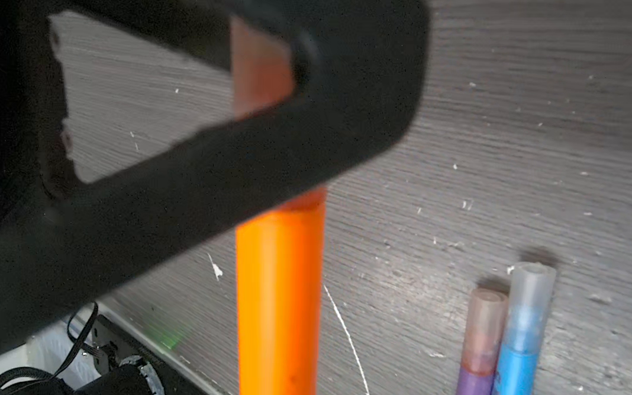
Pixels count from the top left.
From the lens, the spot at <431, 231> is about 21 centimetres away.
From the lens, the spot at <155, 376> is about 35 centimetres away.
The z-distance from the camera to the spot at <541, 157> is 18 centimetres.
